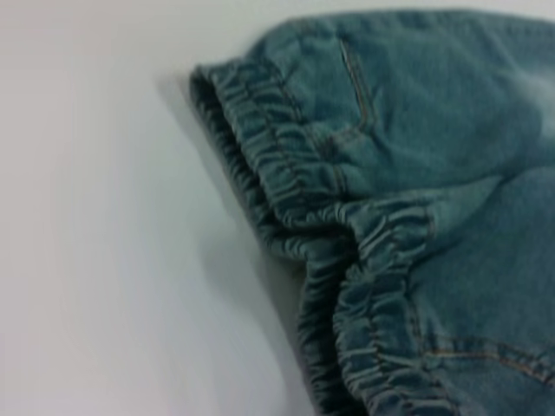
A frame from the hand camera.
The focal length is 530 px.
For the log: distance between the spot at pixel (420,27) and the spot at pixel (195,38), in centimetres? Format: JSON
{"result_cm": 18.7}
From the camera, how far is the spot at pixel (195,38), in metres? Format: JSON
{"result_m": 0.290}
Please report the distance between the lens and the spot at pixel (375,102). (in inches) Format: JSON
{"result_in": 12.7}
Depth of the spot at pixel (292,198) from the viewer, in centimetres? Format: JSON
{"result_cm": 24.8}
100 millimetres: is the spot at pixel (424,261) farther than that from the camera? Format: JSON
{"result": true}
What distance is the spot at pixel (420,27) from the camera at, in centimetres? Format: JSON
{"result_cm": 39.3}
